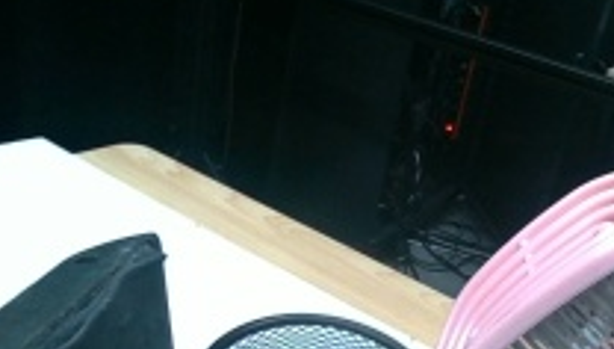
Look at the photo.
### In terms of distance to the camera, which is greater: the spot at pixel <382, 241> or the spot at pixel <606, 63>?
the spot at pixel <382, 241>

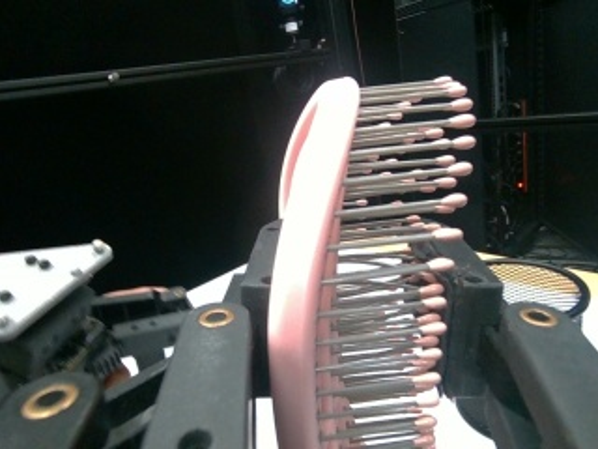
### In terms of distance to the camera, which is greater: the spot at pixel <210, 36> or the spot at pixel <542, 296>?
the spot at pixel <210, 36>

